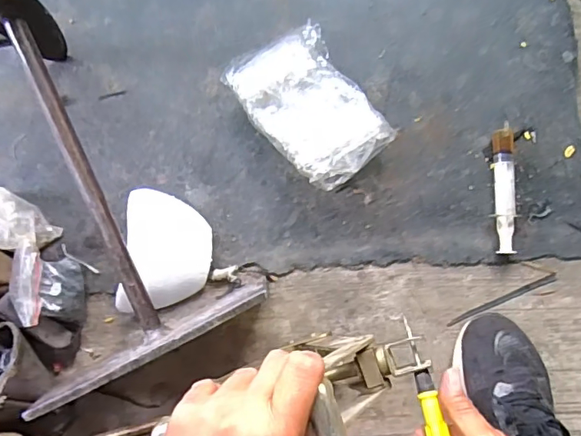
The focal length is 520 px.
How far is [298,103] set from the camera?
53.7cm

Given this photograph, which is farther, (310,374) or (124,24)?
(124,24)

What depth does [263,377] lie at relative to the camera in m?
0.318

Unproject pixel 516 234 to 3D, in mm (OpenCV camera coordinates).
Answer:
(250, 18, 565)

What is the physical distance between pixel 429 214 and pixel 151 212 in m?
0.300

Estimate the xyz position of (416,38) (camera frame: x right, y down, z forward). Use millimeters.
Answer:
(142, -203, 577)

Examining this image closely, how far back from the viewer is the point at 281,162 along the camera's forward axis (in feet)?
1.868

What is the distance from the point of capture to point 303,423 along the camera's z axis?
29.7cm

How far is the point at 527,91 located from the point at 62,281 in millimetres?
535

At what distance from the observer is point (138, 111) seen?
22.55 inches

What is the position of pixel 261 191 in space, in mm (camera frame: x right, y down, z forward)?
(-31, -29, 563)

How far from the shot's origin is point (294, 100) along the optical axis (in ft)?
1.765

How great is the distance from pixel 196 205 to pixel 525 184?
0.362 meters

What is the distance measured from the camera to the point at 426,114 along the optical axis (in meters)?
0.571

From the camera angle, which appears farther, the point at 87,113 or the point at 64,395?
the point at 87,113

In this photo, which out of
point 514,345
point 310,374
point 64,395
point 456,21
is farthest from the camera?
point 456,21

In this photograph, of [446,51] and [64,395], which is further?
[446,51]

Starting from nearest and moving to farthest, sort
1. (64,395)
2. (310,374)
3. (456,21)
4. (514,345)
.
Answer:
(310,374) → (64,395) → (514,345) → (456,21)

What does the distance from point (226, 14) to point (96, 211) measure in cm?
26.5

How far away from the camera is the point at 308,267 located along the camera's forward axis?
1.873ft

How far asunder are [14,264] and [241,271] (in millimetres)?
222

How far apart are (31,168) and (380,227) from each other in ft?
1.254

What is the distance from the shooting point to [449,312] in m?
0.563
